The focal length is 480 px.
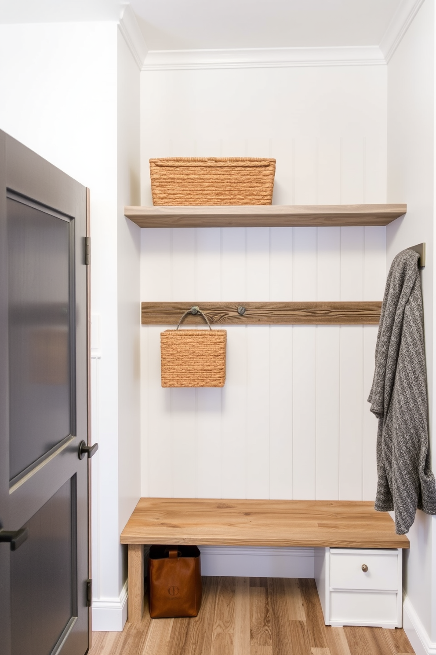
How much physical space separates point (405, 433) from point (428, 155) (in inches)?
40.2

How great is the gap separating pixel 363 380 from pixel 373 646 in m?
1.11

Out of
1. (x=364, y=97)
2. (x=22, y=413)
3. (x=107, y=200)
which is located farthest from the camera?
(x=364, y=97)

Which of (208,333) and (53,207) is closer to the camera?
(53,207)

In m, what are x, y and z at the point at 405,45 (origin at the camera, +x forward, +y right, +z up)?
(2.03, 0.79, 1.19)

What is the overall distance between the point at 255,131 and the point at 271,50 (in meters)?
0.37

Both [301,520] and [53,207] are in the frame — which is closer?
[53,207]

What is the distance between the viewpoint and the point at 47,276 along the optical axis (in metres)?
1.49

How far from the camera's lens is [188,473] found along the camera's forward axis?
2.41 metres

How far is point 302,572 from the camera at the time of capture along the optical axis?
241cm

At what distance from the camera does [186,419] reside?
2404 mm

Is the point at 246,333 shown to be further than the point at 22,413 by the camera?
Yes

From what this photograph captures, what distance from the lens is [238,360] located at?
238cm

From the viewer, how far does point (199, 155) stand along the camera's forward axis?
2.37 meters

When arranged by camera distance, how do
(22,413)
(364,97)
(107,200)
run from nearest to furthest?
(22,413), (107,200), (364,97)

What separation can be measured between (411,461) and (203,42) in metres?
2.02

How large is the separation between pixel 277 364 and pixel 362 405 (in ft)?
1.52

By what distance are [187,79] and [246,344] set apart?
1.33m

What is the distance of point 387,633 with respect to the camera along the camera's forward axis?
2.00m

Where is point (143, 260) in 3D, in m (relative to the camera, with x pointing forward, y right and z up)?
(2.40, -0.37, 0.34)

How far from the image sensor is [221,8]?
6.36ft

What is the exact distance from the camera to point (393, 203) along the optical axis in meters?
2.22

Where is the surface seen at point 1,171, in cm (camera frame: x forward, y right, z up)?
(118, -53, 39)
